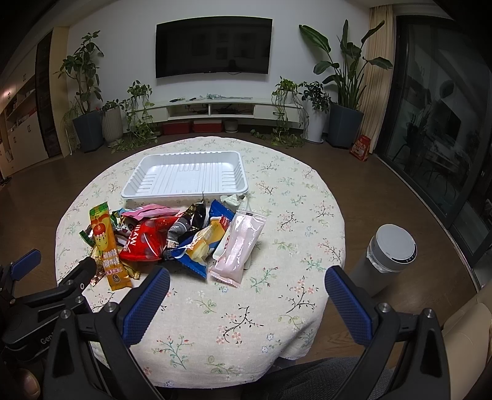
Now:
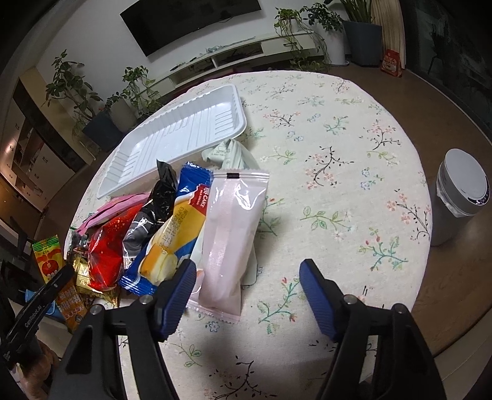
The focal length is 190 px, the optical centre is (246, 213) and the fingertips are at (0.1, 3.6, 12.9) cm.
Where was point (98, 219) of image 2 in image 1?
[147, 213]
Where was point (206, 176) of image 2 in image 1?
[225, 210]
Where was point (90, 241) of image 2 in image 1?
[138, 226]
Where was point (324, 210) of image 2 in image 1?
[284, 241]
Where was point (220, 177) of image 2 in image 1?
[241, 213]
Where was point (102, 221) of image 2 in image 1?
[150, 216]
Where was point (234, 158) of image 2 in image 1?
[246, 206]
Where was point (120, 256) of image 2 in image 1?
[165, 240]
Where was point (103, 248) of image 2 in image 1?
[153, 232]
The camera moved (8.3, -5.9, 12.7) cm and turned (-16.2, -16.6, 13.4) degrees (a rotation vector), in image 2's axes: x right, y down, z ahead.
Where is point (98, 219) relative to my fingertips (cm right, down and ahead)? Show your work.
Match in image 1: (147, 213)
Lens distortion: too large to triangulate
Depth ≈ 15.9 cm
Right of the camera ≈ -16.1 cm
Down from the camera ≈ 0.7 cm
From the fingertips = (right, down, depth) − fingertips = (-16.1, 0.7, 15.9) − (0.1, 3.6, 12.9) = (-16.2, -2.9, 3.0) cm
Between the fingers? no
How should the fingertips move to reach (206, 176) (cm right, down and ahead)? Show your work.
Match in image 1: (225, 210)
Lens distortion: small
Corrected for the turn = (225, 210) rotated by (16.2, 16.6, -13.4) degrees = (274, 153)
Parallax in x = 274 − 206 = 68 px
Pixels from centre = 274 − 246 = 28 px
Depth = (focal length × move right − pixels from centre × move ahead) / parallax = (190 × 8.3 − 28 × 12.7) / 68 = (1577 − 355.6) / 68 = 1221.4 / 68 = 18.0 cm
Right of the camera ≈ -3.9 cm
Down from the camera ≈ -3.6 cm
From the fingertips = (right, down, depth) − fingertips = (-3.9, -3.6, 18.0) − (0.1, 3.6, 12.9) = (-4.0, -7.2, 5.1) cm
Between the fingers? no
